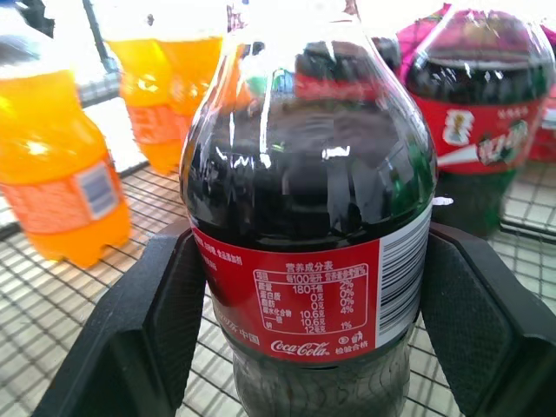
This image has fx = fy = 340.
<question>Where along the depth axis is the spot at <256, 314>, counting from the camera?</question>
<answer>7.1 cm</answer>
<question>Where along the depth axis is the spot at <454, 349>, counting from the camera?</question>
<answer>7.1 cm</answer>
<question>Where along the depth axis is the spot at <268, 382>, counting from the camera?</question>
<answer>8.5 cm</answer>
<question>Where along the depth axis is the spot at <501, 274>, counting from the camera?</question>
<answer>6.5 cm</answer>
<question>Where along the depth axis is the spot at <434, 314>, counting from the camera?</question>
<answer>8.0 cm</answer>
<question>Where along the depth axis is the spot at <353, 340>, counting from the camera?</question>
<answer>7.1 cm</answer>
